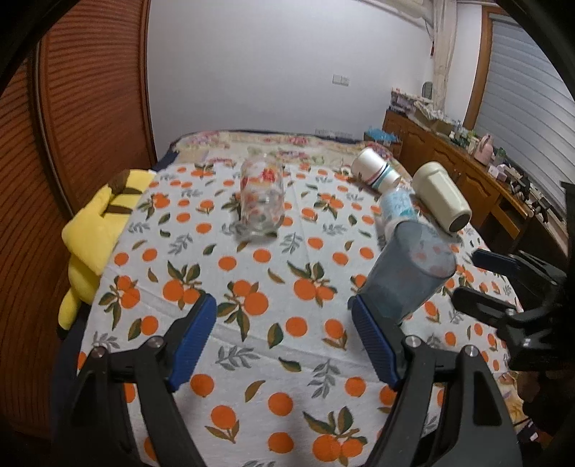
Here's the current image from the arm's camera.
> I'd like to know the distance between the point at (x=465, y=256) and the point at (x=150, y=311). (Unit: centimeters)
48.9 cm
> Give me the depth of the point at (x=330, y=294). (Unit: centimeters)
23.1 cm
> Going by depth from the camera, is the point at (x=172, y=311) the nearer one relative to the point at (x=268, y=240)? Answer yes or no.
yes
